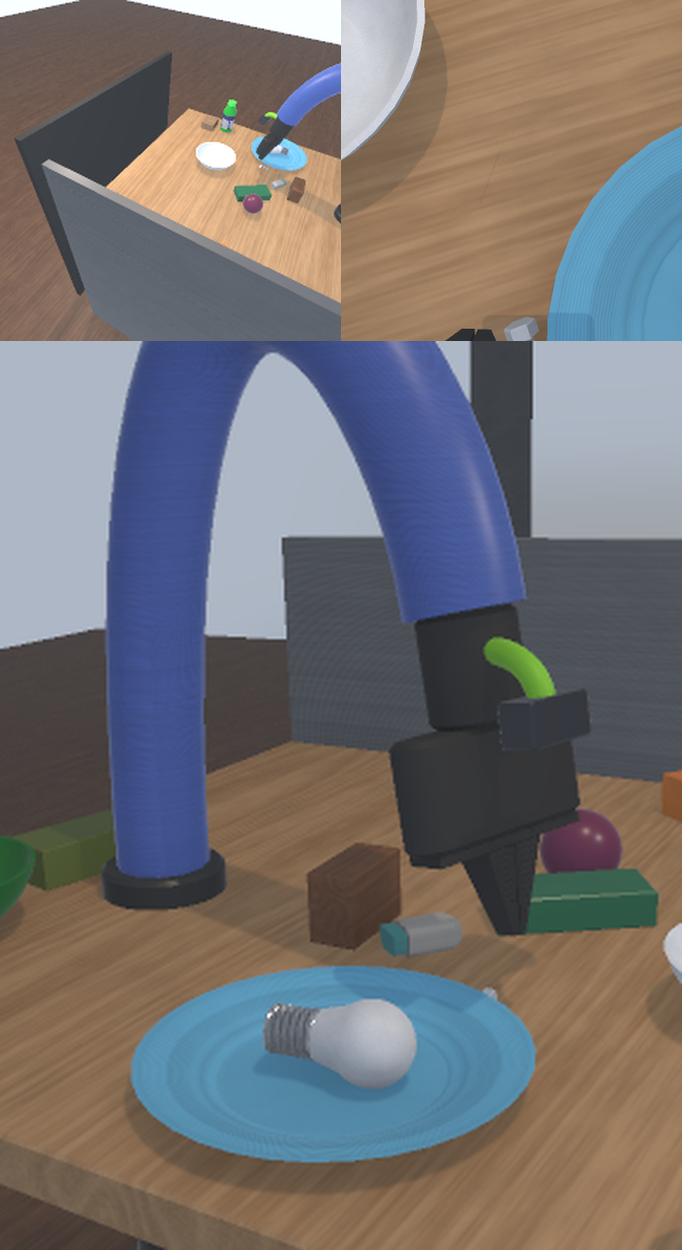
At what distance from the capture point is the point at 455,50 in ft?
0.57

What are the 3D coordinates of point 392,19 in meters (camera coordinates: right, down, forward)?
(-0.056, -0.072, 0.166)

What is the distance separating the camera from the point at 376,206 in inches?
6.52

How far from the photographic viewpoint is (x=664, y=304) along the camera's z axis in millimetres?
144

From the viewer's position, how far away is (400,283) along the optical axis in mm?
159

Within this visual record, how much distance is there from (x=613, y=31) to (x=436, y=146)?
106 mm

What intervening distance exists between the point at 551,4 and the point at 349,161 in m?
0.13

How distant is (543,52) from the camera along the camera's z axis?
170 millimetres

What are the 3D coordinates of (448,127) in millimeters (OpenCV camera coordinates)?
(-31, -21, 168)

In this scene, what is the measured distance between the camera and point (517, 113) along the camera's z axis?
16.7 centimetres

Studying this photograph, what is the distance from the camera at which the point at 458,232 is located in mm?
160

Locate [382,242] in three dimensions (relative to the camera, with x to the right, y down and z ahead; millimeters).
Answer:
(-60, 33, 163)

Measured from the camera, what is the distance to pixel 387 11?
0.550 ft

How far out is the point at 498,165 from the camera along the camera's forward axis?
16.4 cm

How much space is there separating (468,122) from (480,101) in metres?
0.01
